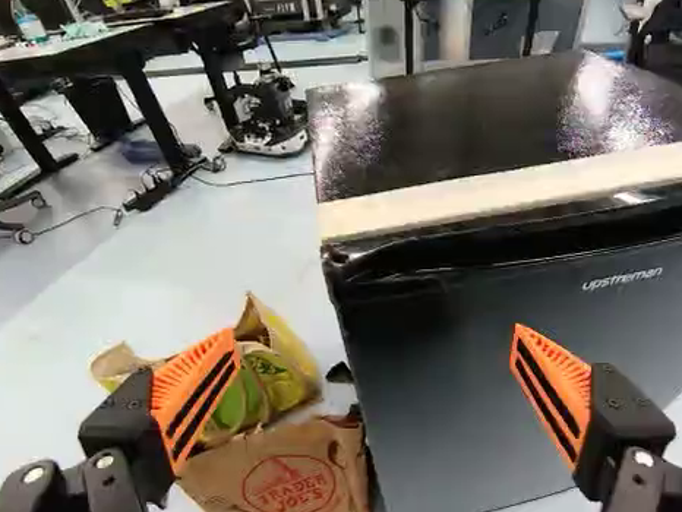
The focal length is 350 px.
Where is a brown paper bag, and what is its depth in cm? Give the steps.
Position in the image: (284, 486)
Endpoints: (187, 494), (366, 476)
Apparent size = sqrt((366 - 187)^2 + (494 - 476)^2) = 180 px
Physical size: about 32.6 cm
Distance from the camera = focal length * physical size / apparent size = 350 * 32.6 / 180 = 63.4 cm
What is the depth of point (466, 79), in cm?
47.6
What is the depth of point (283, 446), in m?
0.63
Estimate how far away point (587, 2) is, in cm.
250.0
